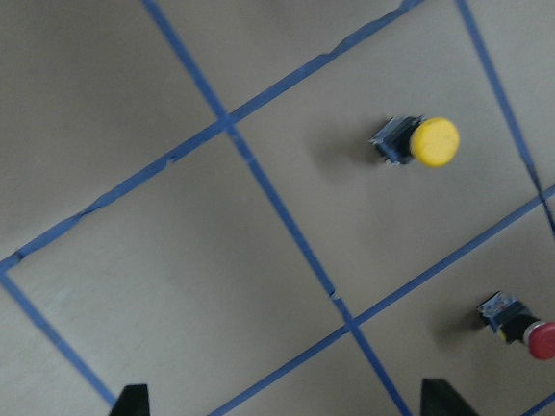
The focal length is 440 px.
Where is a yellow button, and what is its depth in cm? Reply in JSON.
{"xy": [434, 143], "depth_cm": 34.0}
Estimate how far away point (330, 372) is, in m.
0.468
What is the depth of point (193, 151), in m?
0.388
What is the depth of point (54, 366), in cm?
41.2
